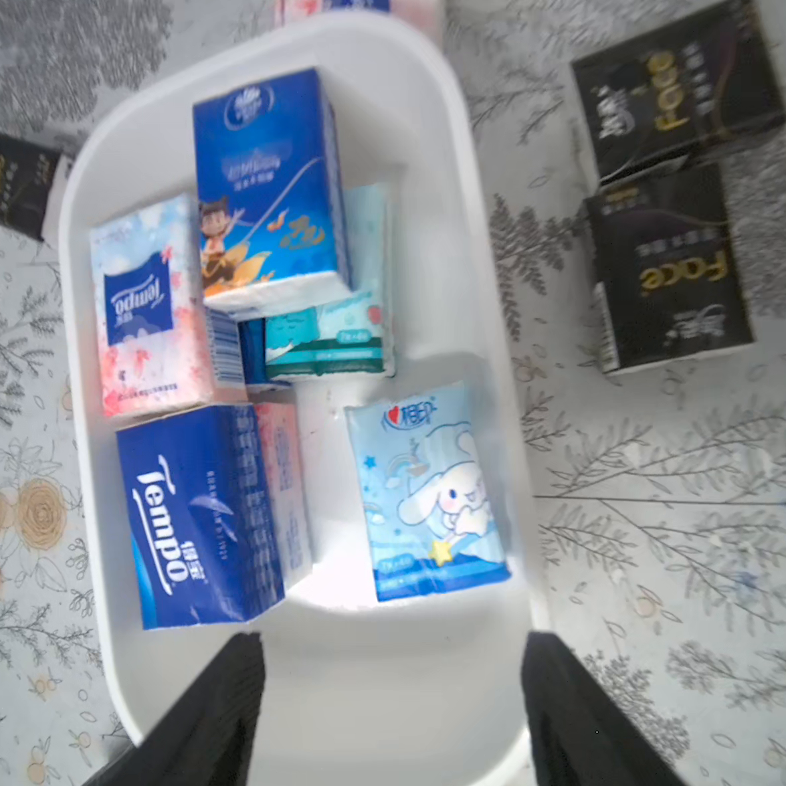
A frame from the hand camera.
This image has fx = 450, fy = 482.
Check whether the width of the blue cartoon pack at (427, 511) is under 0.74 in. No.
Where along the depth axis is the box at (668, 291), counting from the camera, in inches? 6.3
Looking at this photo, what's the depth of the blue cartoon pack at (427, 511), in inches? 6.8
